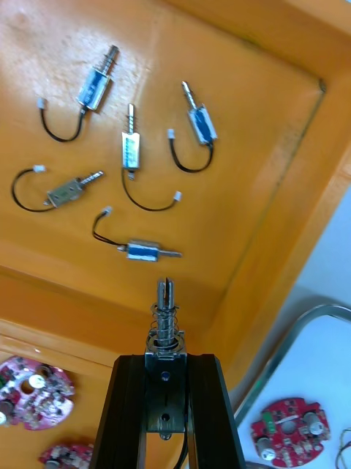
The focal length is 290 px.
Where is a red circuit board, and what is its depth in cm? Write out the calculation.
Location: (287, 429)
Opposite edges: (255, 445), (327, 421)
Apparent span = sqrt((327 - 255)**2 + (445 - 421)**2) = 76 px
Real span ~ 9.1 cm
Depth = focal length * real span / apparent span = 290 * 9.1 / 76 = 34.7 cm
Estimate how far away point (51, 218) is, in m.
0.27
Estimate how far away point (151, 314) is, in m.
0.30
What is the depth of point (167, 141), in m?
0.26
